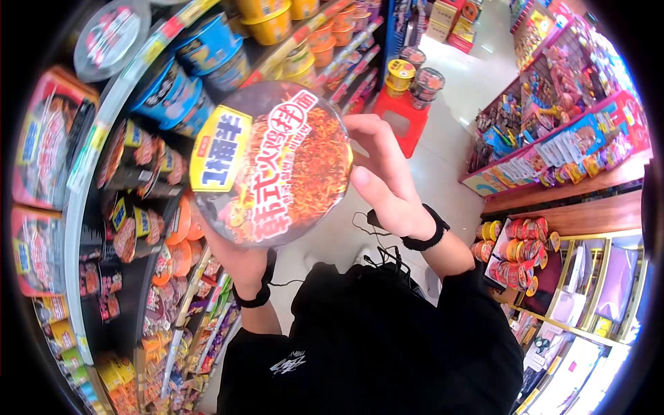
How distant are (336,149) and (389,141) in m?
0.05

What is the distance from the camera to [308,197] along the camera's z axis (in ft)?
0.53

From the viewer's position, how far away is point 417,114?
1.06 meters

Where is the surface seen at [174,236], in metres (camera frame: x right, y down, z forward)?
(-0.431, 0.068, 0.447)

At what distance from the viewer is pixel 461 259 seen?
1.004 ft

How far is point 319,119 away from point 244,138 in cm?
6.6

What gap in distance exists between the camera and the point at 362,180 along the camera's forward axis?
155 mm

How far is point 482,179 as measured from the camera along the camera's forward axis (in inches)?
44.38

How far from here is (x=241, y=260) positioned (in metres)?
0.22

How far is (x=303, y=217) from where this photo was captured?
0.530 feet

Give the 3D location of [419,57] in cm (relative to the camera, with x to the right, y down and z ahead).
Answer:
(41.9, -76.9, 79.1)

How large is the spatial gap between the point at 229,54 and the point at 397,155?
16.28 inches

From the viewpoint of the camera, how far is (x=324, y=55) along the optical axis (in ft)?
2.21

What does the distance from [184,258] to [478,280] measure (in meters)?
0.75

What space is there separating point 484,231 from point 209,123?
156.5 centimetres

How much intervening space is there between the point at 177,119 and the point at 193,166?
10.32 inches

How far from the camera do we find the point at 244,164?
166 millimetres

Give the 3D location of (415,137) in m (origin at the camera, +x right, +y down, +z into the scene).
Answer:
(0.548, -0.508, 1.321)
